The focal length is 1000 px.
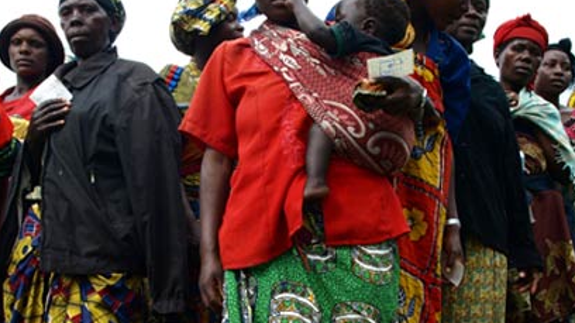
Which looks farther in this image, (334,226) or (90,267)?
(90,267)

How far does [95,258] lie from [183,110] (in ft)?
3.79

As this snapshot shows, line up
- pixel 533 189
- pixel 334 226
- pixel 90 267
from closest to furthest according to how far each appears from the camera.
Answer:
1. pixel 334 226
2. pixel 90 267
3. pixel 533 189

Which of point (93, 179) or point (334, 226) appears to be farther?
point (93, 179)

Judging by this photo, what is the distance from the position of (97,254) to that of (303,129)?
1.12 m

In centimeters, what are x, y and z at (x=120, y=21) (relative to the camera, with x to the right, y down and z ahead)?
(-79, -66, 470)

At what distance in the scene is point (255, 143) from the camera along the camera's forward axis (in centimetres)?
330

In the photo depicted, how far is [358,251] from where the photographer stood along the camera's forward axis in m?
3.20

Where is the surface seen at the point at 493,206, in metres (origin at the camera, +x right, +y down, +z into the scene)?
(0.88, 0.19, 4.23)

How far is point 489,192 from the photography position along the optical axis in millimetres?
4265

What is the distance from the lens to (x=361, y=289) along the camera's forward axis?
3.18 m

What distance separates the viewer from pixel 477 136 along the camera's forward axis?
14.4 feet

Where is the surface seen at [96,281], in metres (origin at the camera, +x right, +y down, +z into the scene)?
(-0.75, 0.47, 3.90)

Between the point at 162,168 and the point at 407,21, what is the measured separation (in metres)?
1.16

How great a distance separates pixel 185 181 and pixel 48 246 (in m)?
0.85

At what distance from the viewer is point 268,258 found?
316 cm

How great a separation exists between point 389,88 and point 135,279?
1.44 meters

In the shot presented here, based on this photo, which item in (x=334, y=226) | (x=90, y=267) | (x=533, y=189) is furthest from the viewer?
(x=533, y=189)

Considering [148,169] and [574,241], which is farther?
[574,241]

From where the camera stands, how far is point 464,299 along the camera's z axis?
409 centimetres

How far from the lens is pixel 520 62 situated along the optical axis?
571cm

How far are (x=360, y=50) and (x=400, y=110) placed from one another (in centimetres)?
26

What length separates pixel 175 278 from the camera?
383cm
